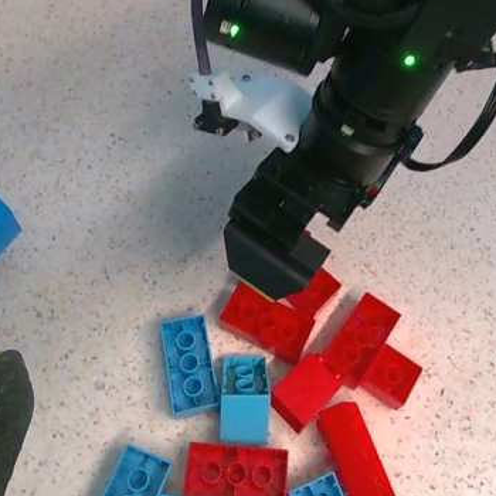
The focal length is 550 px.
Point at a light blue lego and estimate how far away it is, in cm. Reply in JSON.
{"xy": [190, 373], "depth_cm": 37.5}
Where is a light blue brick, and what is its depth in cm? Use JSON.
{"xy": [136, 485], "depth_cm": 33.5}
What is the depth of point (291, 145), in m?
0.32
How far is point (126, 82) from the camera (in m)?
0.54
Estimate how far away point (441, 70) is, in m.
0.26
